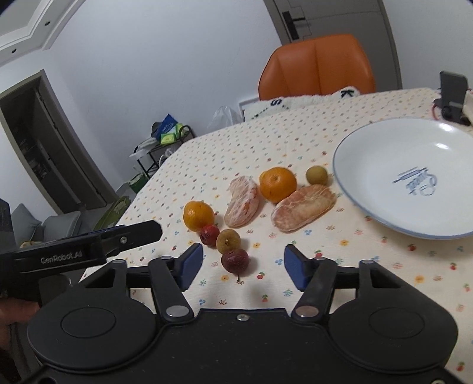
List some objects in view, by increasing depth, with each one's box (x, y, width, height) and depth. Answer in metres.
- peeled citrus segment: [271, 184, 65, 48], 0.224 m
- red cherry: [200, 225, 20, 22], 0.239 m
- peeled citrus segment: [224, 176, 35, 51], 0.257 m
- orange leather chair: [258, 34, 117, 66], 0.670 m
- white plastic bag: [207, 106, 36, 27], 1.580 m
- black metal rack: [133, 125, 62, 54], 2.143 m

